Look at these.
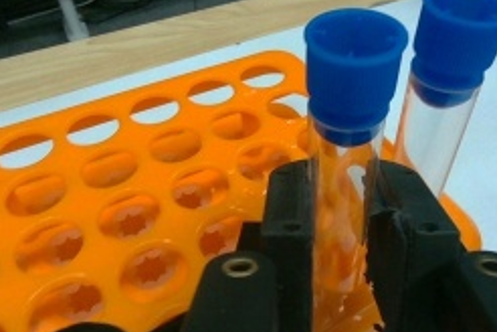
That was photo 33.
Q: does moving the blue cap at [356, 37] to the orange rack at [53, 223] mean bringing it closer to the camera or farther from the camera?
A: farther
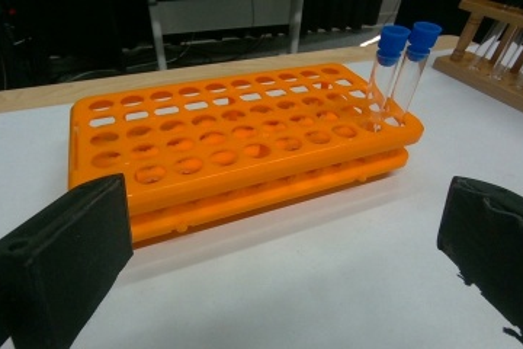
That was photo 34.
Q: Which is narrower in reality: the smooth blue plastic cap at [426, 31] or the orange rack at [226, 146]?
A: the smooth blue plastic cap
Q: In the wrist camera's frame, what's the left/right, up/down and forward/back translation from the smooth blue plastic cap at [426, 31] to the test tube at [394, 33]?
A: 2.2 cm left, 0.4 cm down and 0.6 cm back
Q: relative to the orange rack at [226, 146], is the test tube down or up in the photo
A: up
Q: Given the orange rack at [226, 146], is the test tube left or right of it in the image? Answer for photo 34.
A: right
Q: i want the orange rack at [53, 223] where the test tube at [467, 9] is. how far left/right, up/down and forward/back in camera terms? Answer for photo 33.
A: 10.1 cm right, 4.2 cm up and 4.9 cm back
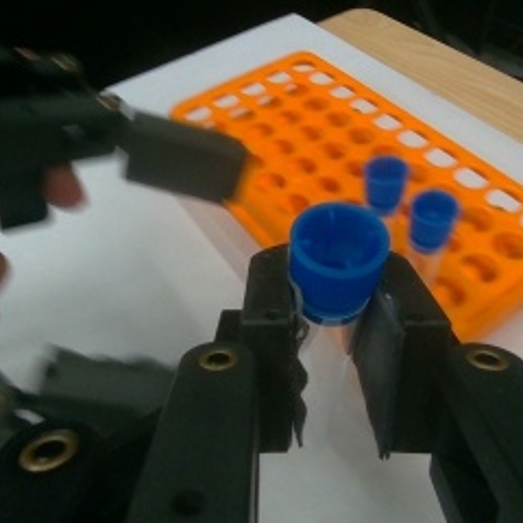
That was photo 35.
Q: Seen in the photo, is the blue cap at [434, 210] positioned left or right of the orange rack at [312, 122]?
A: right
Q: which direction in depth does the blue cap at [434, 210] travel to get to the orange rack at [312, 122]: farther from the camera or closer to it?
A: farther
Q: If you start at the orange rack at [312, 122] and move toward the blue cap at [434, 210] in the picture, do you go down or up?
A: down
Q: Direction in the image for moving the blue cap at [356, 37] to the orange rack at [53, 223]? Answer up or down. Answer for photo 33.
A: down
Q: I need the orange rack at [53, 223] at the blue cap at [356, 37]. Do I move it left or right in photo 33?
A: right
